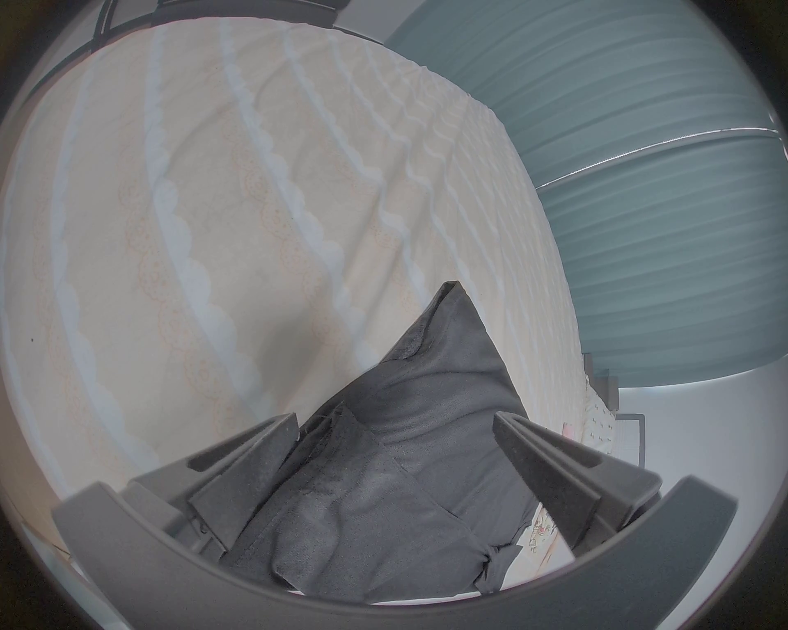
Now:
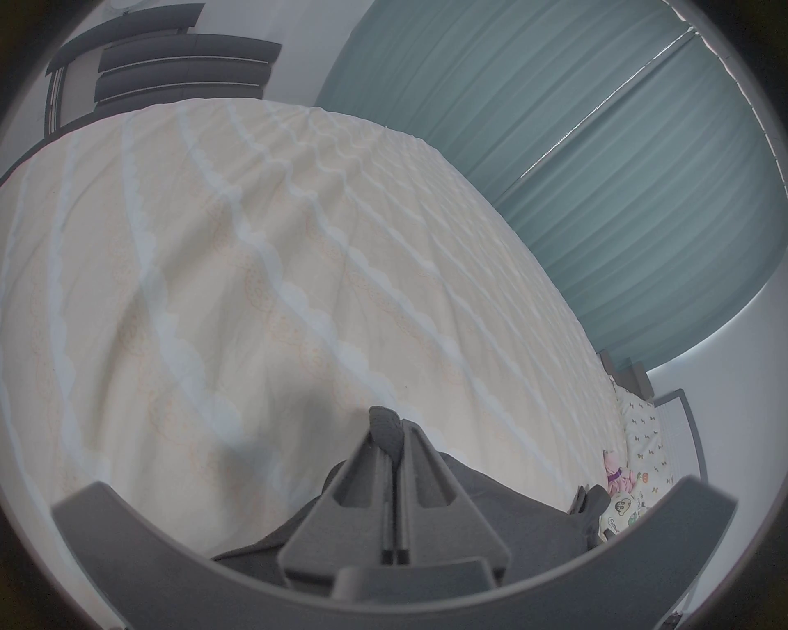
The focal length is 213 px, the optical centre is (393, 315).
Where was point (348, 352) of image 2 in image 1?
[461, 266]
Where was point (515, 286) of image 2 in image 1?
[538, 266]
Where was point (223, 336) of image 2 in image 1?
[415, 236]
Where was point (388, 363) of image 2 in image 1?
[475, 279]
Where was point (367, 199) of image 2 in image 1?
[464, 169]
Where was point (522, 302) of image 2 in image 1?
[540, 279]
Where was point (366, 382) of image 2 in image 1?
[467, 284]
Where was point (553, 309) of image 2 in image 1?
[559, 296]
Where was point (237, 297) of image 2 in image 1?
[418, 216]
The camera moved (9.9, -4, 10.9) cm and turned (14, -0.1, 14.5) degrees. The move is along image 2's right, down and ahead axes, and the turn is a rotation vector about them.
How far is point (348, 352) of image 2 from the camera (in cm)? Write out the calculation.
Match in image 1: (461, 266)
Lens distortion: small
With the camera's turn undone = (461, 266) rotated by (-14, 0.1, -14.5) degrees = (452, 303)
Disparity in x = 452 - 348 = 104 px
Pixels from centre = 452 - 393 = 59 px
Depth = (focal length · move right - pixels from centre · move ahead) / disparity = (213 · 9.9 - 59 · 10.9) / 104 = (2108.7 - 643.1) / 104 = 1465.6 / 104 = 14.1 cm
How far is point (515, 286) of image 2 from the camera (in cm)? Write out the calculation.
Match in image 1: (538, 266)
Lens distortion: too large to triangulate
Estimated depth ≈ 41.4 cm
